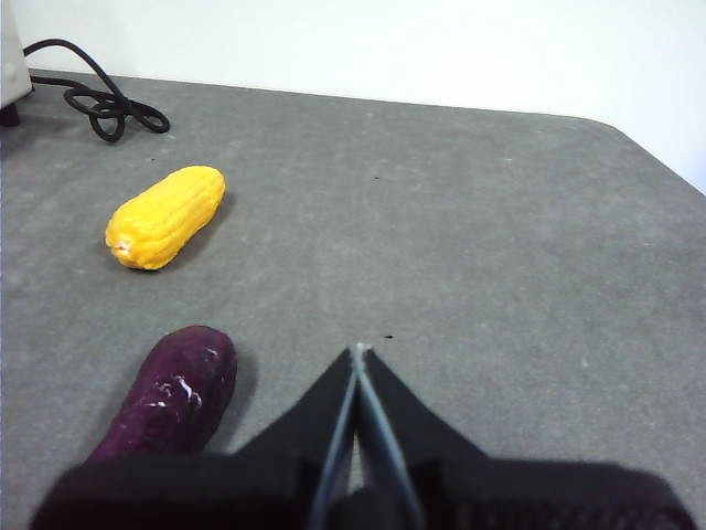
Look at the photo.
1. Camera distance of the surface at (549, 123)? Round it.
74 cm.
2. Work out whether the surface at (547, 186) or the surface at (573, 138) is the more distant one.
The surface at (573, 138).
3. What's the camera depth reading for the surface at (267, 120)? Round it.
63 cm.
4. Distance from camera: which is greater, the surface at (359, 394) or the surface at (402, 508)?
The surface at (359, 394).
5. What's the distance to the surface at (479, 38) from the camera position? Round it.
69 cm.
